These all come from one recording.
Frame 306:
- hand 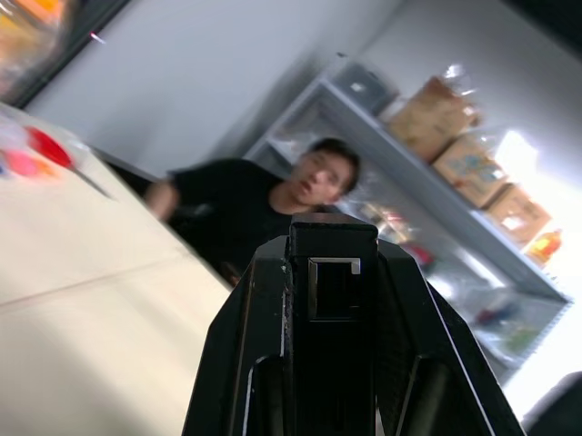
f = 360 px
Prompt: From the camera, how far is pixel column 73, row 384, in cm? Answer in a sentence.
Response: Seen from the camera, pixel column 73, row 384 lies at a depth of 26 centimetres.

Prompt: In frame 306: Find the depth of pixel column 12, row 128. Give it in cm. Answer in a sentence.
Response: Seen from the camera, pixel column 12, row 128 lies at a depth of 43 centimetres.

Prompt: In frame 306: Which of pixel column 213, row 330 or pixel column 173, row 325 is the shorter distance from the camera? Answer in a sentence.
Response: Of pixel column 213, row 330 and pixel column 173, row 325, nearest the camera position is pixel column 213, row 330.

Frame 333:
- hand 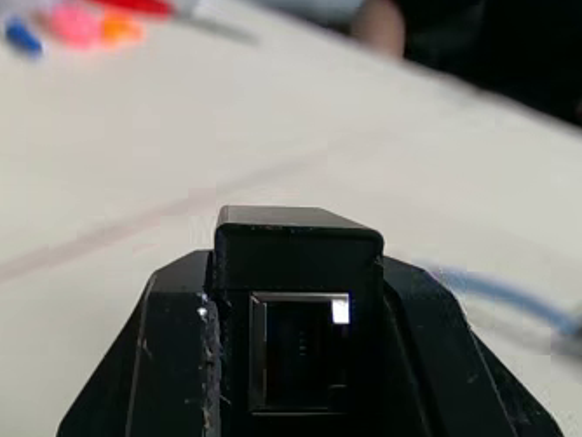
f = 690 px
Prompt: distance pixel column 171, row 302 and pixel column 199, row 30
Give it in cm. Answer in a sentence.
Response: The distance of pixel column 171, row 302 from pixel column 199, row 30 is about 50 centimetres.

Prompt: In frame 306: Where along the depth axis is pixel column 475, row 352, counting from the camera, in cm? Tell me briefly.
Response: The depth of pixel column 475, row 352 is 6 centimetres.

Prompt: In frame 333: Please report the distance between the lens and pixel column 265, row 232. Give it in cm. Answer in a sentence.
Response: The image puts pixel column 265, row 232 at a depth of 8 centimetres.

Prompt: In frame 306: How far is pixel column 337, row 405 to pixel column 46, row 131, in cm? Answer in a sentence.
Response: The direct distance between pixel column 337, row 405 and pixel column 46, row 131 works out to 74 centimetres.

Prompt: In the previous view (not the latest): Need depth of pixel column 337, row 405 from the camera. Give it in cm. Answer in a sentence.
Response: Measured from the camera, pixel column 337, row 405 is 8 centimetres away.

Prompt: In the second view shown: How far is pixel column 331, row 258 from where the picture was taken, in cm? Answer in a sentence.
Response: From the lens, pixel column 331, row 258 is about 8 centimetres away.

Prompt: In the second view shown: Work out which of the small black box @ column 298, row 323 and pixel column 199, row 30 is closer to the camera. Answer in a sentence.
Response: Depth-wise, of the small black box @ column 298, row 323 and pixel column 199, row 30, the nearer is the small black box @ column 298, row 323.

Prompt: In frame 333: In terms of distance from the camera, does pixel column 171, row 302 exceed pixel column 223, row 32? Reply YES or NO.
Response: NO

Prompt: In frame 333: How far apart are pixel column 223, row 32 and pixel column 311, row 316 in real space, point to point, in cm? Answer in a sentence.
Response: The direct distance between pixel column 223, row 32 and pixel column 311, row 316 works out to 51 centimetres.

